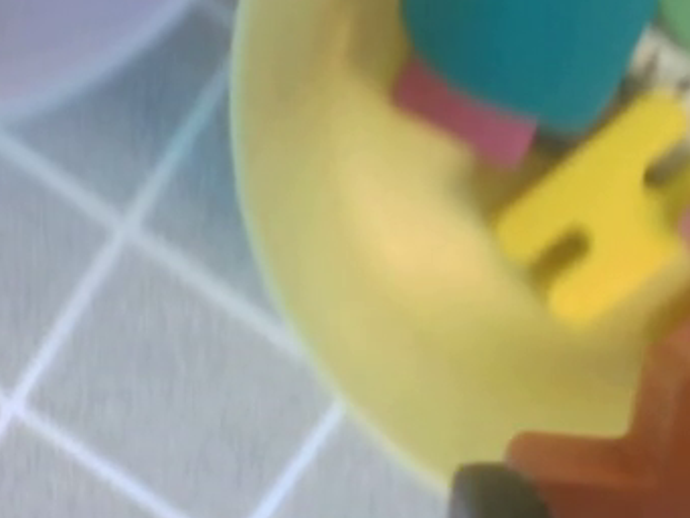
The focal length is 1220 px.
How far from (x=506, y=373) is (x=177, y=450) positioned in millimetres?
60

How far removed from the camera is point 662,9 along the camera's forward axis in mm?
193

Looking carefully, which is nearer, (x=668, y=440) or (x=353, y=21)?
(x=668, y=440)

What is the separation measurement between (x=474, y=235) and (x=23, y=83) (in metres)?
0.08

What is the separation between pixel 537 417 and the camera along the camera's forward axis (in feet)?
0.66

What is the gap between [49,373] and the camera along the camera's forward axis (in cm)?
21.7

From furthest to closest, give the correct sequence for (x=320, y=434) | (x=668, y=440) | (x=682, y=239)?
(x=320, y=434) > (x=682, y=239) > (x=668, y=440)

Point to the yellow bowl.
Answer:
(316, 187)

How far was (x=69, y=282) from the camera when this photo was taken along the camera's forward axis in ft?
0.70

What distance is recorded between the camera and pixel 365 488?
0.22 metres

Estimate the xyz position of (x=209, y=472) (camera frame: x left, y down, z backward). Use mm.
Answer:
(24, 39, -219)

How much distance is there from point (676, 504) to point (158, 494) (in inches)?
4.81

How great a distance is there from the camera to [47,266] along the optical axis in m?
0.21

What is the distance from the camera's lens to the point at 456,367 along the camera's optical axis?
0.676ft

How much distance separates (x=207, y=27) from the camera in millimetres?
208

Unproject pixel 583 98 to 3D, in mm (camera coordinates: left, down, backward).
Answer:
(-34, -23, -184)

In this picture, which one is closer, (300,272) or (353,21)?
(300,272)
